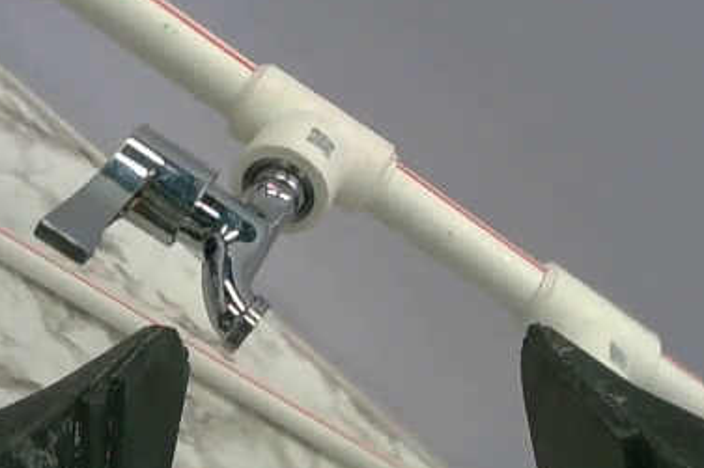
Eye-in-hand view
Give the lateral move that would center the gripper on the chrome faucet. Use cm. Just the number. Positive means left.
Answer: +6.2
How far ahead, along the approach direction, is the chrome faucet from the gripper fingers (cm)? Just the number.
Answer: 7.5
